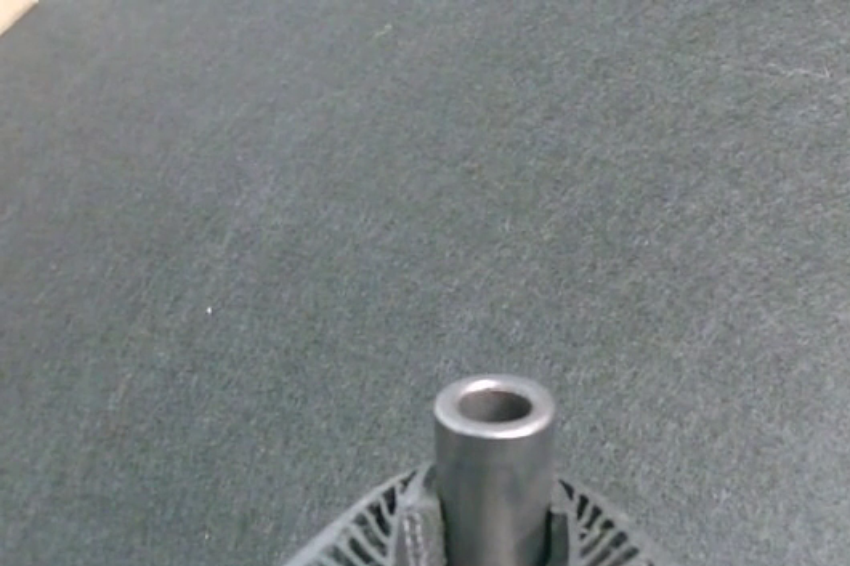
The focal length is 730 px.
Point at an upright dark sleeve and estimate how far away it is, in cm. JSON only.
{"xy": [494, 465], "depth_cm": 11.2}
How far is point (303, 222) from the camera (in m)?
0.245
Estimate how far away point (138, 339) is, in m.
0.235
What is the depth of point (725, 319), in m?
0.205
